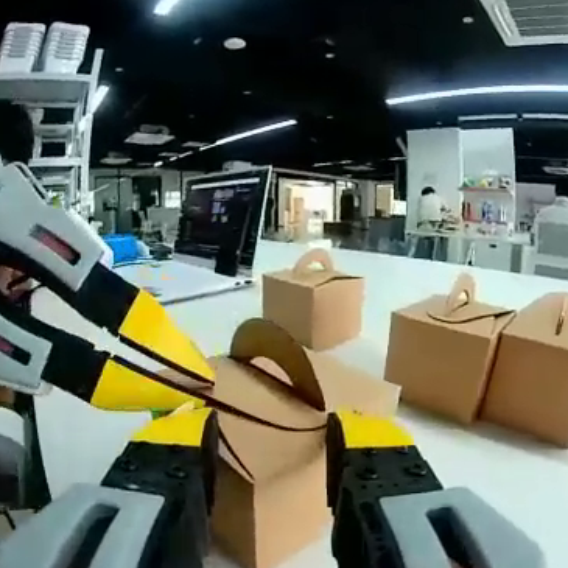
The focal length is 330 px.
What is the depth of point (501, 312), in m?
0.23
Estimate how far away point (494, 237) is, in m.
2.62
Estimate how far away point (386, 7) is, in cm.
196.5
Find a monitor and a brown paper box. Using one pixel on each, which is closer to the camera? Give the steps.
Monitor: pixel (224, 203), depth ≈ 77.7 cm
Brown paper box: pixel (442, 336), depth ≈ 22.9 cm
Depths: 22.9 < 77.7
Closer to the camera: brown paper box
